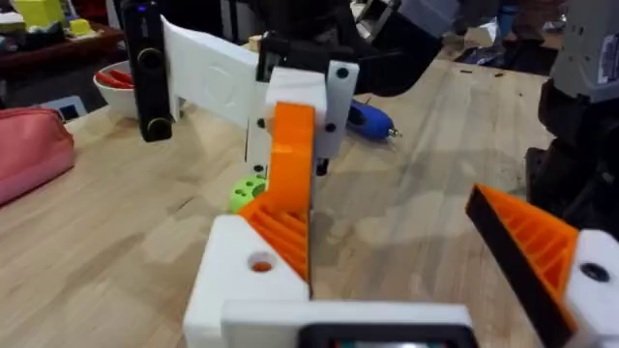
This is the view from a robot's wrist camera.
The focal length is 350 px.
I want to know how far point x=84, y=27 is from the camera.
around 55.9 inches
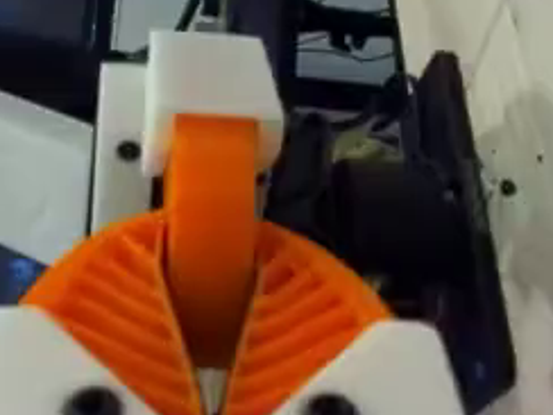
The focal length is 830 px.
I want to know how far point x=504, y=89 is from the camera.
around 16.6 inches
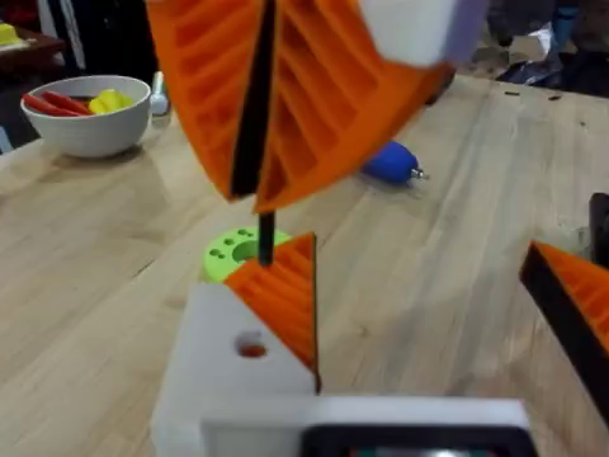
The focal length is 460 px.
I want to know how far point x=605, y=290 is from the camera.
around 6.2 inches
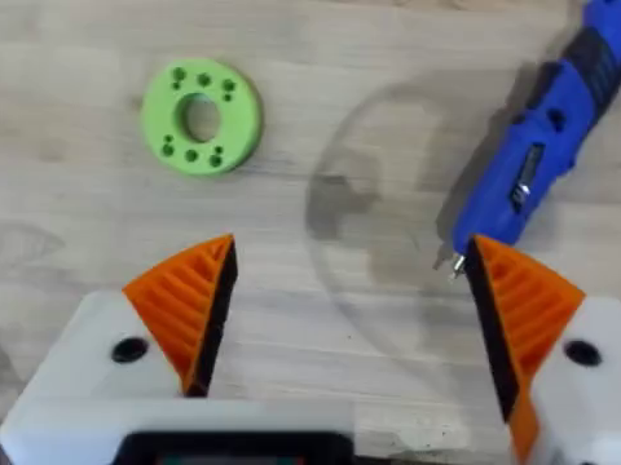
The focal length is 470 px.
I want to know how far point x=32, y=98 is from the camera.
around 15.9 inches
